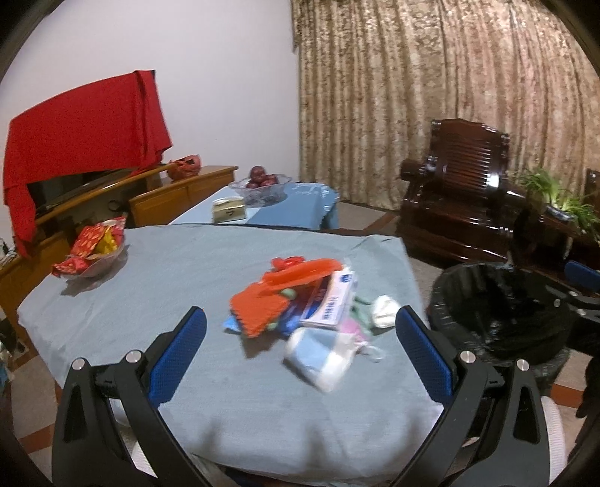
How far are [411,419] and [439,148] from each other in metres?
1.940

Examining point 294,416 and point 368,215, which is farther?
point 368,215

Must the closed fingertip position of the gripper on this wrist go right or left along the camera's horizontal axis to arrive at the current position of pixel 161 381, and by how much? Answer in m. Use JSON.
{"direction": "left", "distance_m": 0.051}

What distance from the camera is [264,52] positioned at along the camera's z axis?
70.55 inches

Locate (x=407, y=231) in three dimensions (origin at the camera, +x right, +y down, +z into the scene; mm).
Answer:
(682, -94, 1388)

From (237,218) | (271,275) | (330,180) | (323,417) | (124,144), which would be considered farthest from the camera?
(330,180)

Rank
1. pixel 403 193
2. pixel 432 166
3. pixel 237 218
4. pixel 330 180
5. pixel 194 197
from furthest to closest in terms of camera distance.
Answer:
pixel 330 180 → pixel 403 193 → pixel 432 166 → pixel 194 197 → pixel 237 218

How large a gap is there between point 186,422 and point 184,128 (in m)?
1.958

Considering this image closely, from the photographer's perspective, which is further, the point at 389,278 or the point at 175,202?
the point at 175,202

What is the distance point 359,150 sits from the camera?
222.6cm

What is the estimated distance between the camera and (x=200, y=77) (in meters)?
1.441

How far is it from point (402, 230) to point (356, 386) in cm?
133.5

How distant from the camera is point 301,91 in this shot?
7.646 feet

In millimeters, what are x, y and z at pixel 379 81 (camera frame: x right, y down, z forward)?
(769, -1632, 1756)

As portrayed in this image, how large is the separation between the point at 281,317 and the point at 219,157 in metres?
1.955

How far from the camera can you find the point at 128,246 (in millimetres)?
651

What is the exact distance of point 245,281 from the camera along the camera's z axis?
0.468m

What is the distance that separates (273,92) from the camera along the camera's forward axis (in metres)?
2.093

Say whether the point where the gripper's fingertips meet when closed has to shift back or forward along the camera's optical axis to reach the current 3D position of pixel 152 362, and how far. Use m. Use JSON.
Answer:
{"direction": "back", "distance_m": 0.067}

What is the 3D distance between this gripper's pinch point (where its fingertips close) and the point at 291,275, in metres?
0.173

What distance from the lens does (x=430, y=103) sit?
1522 mm

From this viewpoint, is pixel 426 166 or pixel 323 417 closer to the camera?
pixel 323 417

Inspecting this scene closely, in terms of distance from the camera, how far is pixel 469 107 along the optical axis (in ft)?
4.204

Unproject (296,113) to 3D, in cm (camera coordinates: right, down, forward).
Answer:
(-6.9, -159.4, 244.5)

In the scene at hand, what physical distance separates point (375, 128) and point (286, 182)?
165.7cm

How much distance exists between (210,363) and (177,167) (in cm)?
143.9

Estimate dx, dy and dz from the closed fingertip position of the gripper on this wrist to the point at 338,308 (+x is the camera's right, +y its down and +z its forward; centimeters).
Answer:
(5.1, 5.0, 17.6)
